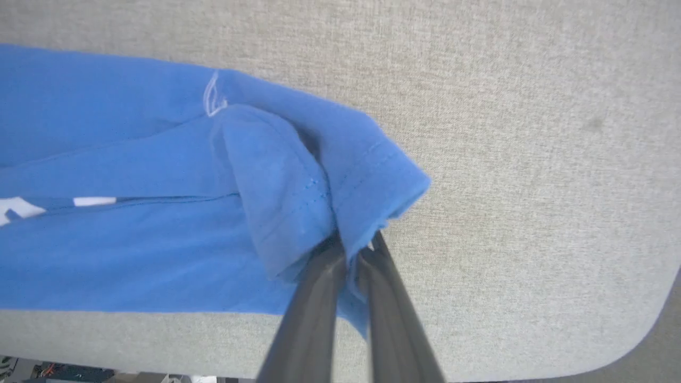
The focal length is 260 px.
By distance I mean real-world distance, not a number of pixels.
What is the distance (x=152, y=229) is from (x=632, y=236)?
0.31 metres

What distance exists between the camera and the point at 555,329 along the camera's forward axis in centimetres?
18.1

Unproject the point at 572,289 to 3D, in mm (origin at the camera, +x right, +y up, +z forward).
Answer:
(161, -69, 175)

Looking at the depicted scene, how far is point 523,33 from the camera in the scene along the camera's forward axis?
0.14m

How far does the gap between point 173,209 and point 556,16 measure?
0.23 metres

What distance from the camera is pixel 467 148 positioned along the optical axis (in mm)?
147

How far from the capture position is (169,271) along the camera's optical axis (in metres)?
0.15

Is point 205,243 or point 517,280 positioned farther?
point 517,280

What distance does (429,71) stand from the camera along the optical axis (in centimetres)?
13.7

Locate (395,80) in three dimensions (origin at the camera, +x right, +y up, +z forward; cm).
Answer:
(2.9, 5.8, 13.7)

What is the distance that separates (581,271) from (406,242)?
0.13m

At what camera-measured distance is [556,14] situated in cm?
13.7

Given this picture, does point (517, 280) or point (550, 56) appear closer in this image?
point (550, 56)

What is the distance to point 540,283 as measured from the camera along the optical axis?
171mm

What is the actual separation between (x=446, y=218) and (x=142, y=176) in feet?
0.55

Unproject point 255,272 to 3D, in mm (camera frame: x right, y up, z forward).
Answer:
(-49, -48, 151)

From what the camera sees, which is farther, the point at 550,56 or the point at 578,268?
the point at 578,268

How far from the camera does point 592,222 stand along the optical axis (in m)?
0.17

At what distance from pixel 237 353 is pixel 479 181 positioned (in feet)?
0.63

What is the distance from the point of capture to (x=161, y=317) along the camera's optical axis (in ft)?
0.55

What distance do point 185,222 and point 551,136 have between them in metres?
0.21
